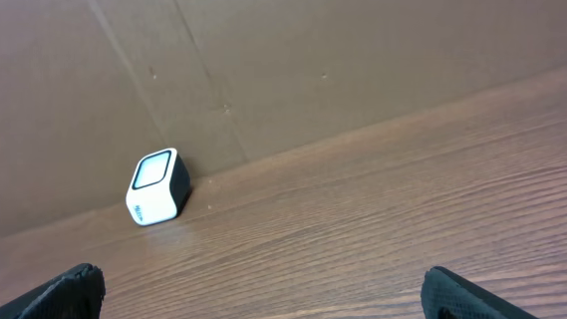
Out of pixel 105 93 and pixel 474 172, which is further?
pixel 105 93

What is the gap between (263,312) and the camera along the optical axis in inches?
12.50

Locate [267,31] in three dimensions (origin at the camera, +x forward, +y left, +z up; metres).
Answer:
(0.547, 0.027, 0.216)

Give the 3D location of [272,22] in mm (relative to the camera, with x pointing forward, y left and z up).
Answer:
(539, 19, 228)

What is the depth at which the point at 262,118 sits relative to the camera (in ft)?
2.04

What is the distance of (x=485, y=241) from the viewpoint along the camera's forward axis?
30.5 cm

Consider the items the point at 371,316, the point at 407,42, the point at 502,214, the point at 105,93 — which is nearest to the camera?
the point at 371,316

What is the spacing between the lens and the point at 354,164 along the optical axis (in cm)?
50.8

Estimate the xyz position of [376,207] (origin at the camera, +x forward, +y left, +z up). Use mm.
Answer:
(401, -113, -59)

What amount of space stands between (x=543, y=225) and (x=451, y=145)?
182mm

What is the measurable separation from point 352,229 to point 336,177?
0.12m

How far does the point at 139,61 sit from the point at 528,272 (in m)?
0.62

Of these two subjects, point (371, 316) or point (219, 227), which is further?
point (219, 227)

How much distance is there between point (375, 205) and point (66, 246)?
1.934ft

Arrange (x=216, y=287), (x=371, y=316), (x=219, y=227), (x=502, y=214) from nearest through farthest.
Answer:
(x=371, y=316), (x=502, y=214), (x=216, y=287), (x=219, y=227)

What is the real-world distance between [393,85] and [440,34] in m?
0.10

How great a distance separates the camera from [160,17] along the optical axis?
0.55 m

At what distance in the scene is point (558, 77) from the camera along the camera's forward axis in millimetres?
528

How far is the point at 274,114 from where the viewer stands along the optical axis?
0.62 metres

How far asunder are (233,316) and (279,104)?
390mm

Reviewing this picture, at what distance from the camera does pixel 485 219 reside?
32.7 cm

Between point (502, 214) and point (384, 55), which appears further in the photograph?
point (384, 55)

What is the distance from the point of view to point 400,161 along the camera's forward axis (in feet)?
1.55
